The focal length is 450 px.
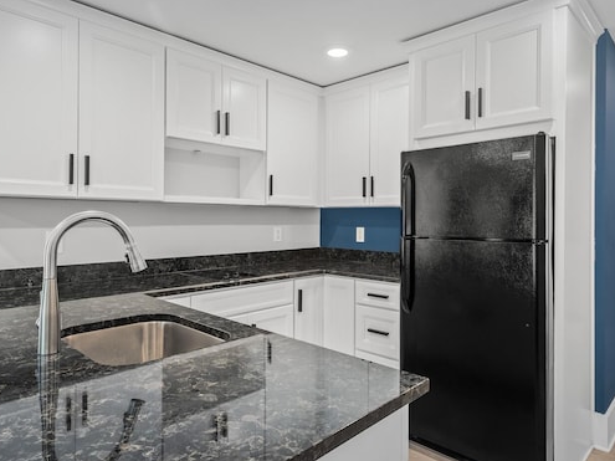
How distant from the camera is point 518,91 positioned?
2.13 m

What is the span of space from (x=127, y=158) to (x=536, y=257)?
2.06 metres

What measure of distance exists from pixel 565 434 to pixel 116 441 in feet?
6.93

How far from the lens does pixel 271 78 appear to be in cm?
315

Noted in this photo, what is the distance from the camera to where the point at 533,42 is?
2082 millimetres

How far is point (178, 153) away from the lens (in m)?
3.00

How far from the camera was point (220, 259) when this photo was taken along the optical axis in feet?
10.5

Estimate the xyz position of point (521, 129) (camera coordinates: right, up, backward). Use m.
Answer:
(1.04, 0.49, -2.15)

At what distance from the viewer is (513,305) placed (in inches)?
78.6

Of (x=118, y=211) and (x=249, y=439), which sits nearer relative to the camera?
(x=249, y=439)

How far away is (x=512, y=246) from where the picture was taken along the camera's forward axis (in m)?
1.98

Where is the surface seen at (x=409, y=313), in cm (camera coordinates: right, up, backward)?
(55, -44, -241)

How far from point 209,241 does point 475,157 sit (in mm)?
1880

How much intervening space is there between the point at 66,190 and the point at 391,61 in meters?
2.11

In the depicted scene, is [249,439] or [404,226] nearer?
[249,439]

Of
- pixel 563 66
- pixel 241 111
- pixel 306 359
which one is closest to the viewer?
pixel 306 359

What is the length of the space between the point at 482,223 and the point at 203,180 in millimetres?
1905

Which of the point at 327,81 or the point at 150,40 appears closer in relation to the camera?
the point at 150,40

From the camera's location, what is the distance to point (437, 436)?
7.59ft

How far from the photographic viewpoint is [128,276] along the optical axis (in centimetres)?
269

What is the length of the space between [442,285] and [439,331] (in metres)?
0.24

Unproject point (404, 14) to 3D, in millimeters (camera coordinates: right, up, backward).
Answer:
(497, 1108, -2263)

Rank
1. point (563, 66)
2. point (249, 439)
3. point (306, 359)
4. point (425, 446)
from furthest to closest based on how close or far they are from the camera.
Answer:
point (425, 446), point (563, 66), point (306, 359), point (249, 439)
